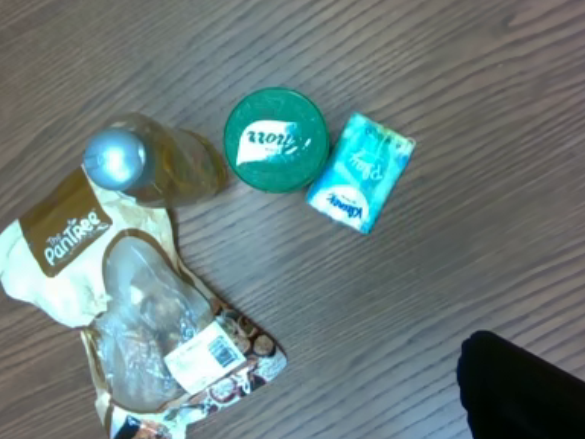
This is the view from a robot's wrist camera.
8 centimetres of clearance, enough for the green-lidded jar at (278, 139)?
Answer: yep
